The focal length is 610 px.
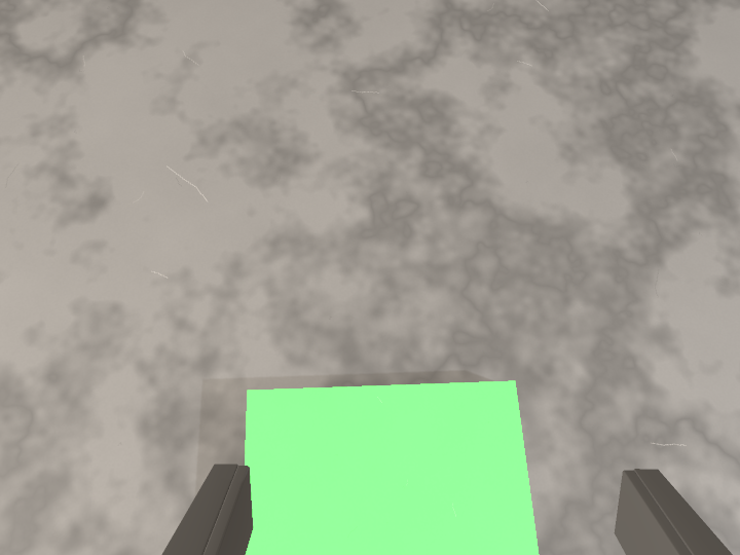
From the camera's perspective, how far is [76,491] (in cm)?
19.2

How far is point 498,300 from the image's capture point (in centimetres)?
22.2

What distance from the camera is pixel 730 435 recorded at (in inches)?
8.09

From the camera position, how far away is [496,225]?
23.4 centimetres

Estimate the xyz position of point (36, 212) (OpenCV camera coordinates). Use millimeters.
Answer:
(-127, -25, 230)

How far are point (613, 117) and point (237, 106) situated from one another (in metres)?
0.16

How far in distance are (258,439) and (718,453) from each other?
0.501ft

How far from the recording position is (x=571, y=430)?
20.5 centimetres

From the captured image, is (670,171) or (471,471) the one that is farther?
(670,171)

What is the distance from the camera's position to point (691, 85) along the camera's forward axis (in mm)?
263

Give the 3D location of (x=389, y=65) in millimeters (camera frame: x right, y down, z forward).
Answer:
(8, -92, 262)

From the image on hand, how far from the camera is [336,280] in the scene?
0.732ft

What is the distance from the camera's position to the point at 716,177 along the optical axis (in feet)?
0.81

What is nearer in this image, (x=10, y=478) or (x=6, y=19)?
(x=10, y=478)

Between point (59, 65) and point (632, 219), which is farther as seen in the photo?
point (59, 65)

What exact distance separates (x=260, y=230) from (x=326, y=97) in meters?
0.07

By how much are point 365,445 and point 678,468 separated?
0.343ft
